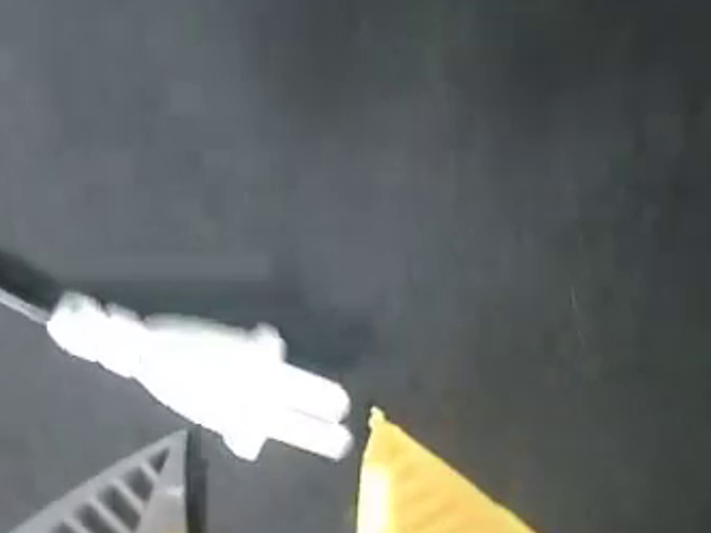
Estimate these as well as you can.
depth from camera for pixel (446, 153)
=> 16 cm
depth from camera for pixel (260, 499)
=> 20 cm
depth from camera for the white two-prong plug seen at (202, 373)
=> 17 cm
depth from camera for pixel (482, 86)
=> 16 cm
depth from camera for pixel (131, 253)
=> 16 cm
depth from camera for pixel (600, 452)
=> 20 cm
